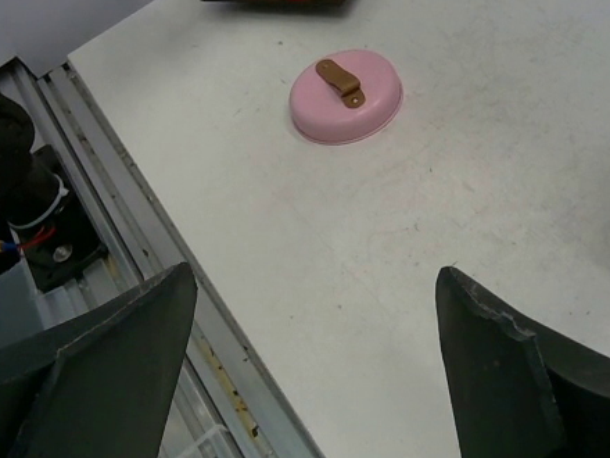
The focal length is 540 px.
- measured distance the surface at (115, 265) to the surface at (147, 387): 41.6 centimeters
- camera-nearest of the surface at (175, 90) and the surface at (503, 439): the surface at (503, 439)
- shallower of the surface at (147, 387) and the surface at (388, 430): the surface at (147, 387)
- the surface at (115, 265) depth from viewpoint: 50.8 centimeters
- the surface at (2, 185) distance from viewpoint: 49.1 centimeters
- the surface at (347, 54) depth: 52.9 centimeters
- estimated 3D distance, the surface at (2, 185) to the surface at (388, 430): 38.9 centimeters
